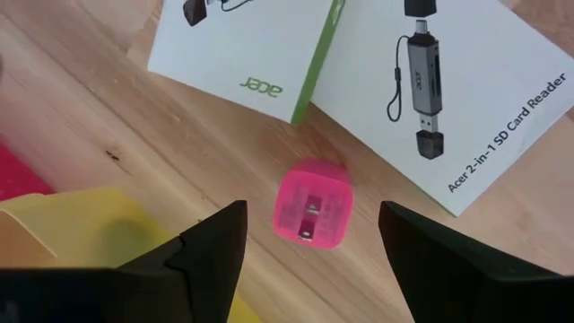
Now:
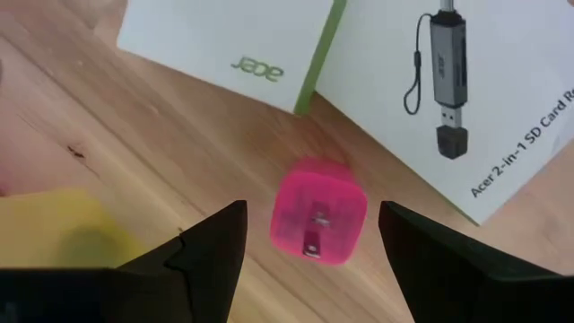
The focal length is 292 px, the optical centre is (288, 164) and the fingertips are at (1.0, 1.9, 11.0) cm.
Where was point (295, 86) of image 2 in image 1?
[292, 101]
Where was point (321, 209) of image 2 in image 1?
[315, 202]
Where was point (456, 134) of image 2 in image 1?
[433, 137]
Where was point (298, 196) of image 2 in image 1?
[295, 192]
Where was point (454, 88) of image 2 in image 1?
[430, 98]
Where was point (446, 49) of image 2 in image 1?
[422, 65]
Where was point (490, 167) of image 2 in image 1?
[464, 166]
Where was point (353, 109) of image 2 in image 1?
[344, 118]
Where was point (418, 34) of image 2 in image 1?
[397, 53]
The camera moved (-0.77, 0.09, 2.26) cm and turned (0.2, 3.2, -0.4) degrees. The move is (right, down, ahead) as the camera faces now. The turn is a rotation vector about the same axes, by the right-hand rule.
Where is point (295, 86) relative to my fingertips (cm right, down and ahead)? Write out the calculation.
Match in image 1: (292, 101)
Lens distortion: small
With the camera's turn undone = (292, 101) rotated by (-0.2, -3.2, 0.4) degrees = (276, 102)
Parallax in x = 276 - 295 = -19 px
Pixels from centre = 276 - 288 = -12 px
Depth = (focal length · move right - pixels from centre · move ahead) / parallax = (292 · (-0.77) - (-12) · 2.26) / (-19) = (-224.84 - (-27.12)) / (-19) = -197.72 / (-19) = 10.4 cm
Right of the camera = (x - centre x) · depth / focal length = (295 - 288) · 10.4 / 292 = 0.2 cm
Down from the camera = (y - centre y) · depth / focal length = (86 - 164) · 10.4 / 292 = -2.8 cm
From the fingertips = (right, down, depth) - fingertips = (0.2, -2.8, 10.4) - (1.0, 1.9, 11.0) = (-0.8, -4.7, -0.6) cm
Would the fingertips close on that exact spot? no
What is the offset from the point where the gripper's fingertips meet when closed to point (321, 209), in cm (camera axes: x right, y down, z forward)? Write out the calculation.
Match in image 1: (315, 202)
Lens distortion: small
With the camera's turn undone = (315, 202) rotated by (-0.2, -3.2, 0.4) degrees = (298, 203)
Parallax in x = 298 - 321 = -23 px
Pixels from centre = 298 - 288 = 10 px
Depth = (focal length · move right - pixels from centre · move ahead) / parallax = (292 · (-0.77) - 10 · 2.26) / (-23) = (-224.84 - 22.6) / (-23) = -247.44 / (-23) = 10.8 cm
Right of the camera = (x - centre x) · depth / focal length = (321 - 288) · 10.8 / 292 = 1.2 cm
Down from the camera = (y - centre y) · depth / focal length = (209 - 164) · 10.8 / 292 = 1.7 cm
From the fingertips = (right, down, depth) - fingertips = (1.2, 1.7, 10.8) - (1.0, 1.9, 11.0) = (0.2, -0.2, -0.2) cm
Would the fingertips close on that exact spot? yes
